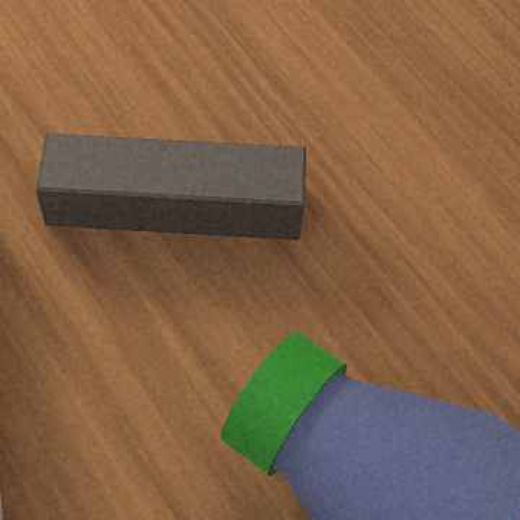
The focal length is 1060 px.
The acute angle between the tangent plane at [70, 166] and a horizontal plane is 0 degrees.
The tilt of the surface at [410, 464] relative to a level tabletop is 22 degrees.
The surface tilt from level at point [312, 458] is 47 degrees.
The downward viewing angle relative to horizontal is 61 degrees.
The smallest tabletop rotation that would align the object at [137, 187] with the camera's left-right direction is 2 degrees.
